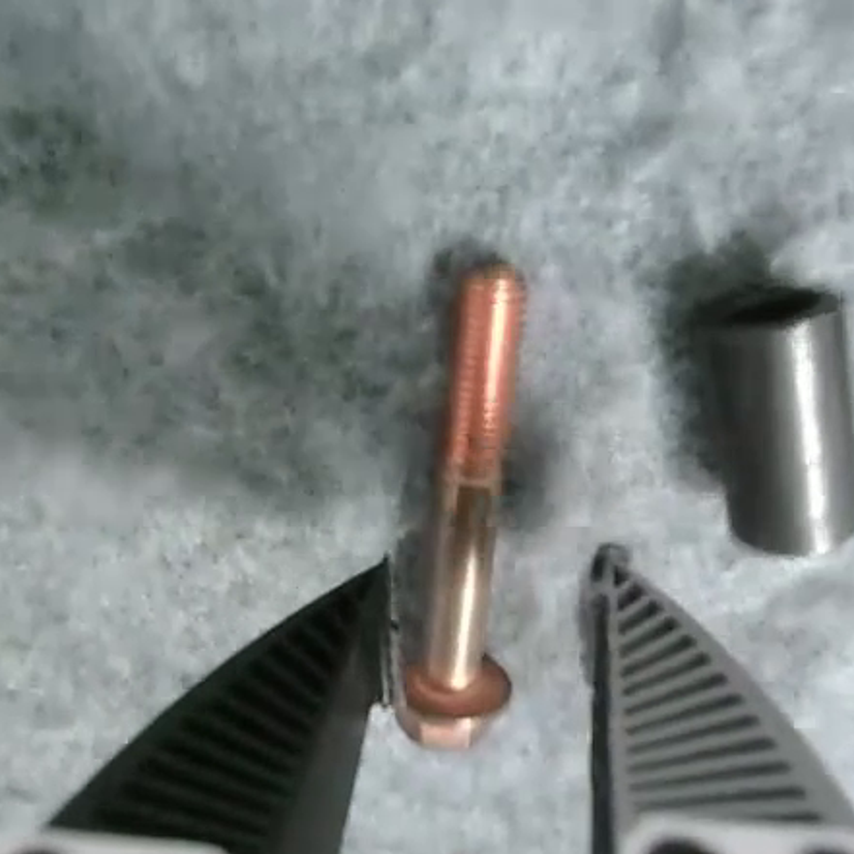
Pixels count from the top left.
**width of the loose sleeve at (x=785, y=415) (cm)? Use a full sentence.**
Side to side, the width of the loose sleeve at (x=785, y=415) is about 1.7 centimetres.

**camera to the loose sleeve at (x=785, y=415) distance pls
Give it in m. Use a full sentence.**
Measured from the camera, the loose sleeve at (x=785, y=415) is 0.112 metres away.

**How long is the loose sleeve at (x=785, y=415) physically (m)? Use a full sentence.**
Judging from the image, the loose sleeve at (x=785, y=415) is about 0.036 metres long.

